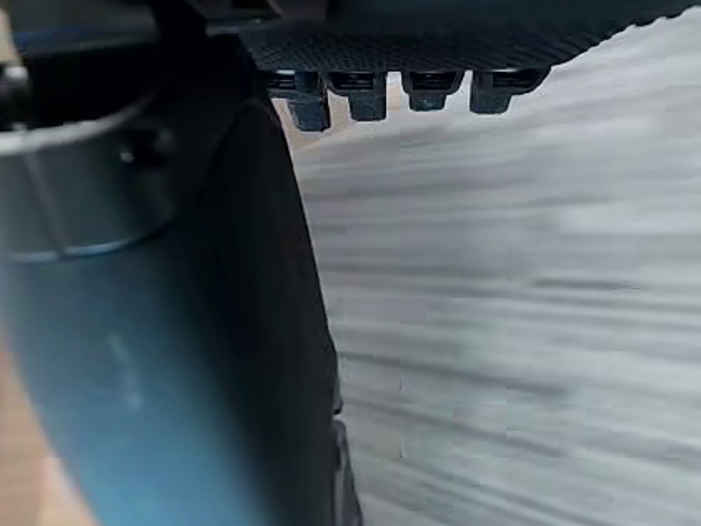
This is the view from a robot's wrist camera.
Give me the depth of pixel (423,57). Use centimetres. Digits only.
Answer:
7.0
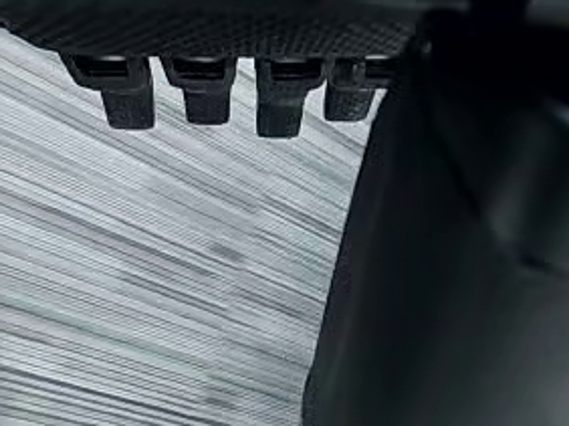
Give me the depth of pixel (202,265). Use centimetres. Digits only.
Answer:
71.6
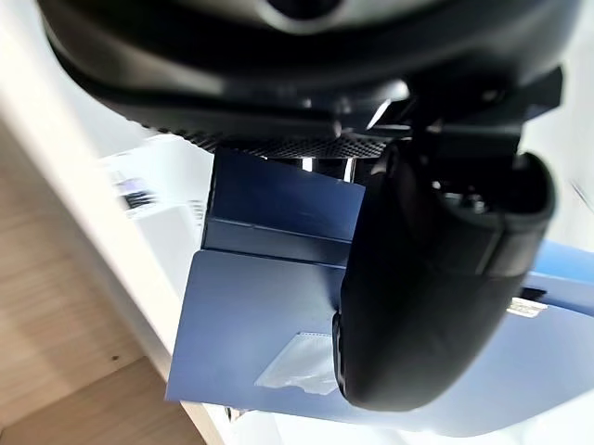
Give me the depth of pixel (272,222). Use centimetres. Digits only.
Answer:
8.4
